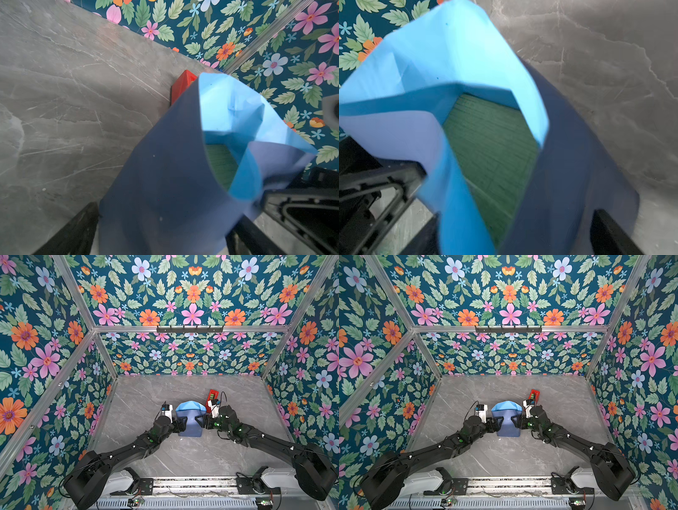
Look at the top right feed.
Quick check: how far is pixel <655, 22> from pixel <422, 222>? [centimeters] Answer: 43.5 cm
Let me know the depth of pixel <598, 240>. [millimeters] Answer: 89 mm
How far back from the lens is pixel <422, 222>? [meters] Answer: 0.383 m
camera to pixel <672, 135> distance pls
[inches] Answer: 7.2 in
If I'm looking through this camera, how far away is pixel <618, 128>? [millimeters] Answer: 213 mm
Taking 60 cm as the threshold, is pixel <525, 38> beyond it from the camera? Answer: No
